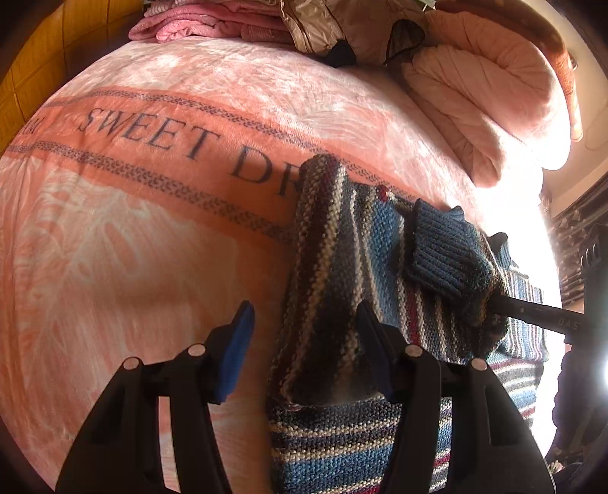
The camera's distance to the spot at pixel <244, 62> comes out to 10.7 inches.
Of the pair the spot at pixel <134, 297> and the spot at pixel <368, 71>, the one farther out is the spot at pixel <368, 71>.
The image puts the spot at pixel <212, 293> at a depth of 5.6 inches.
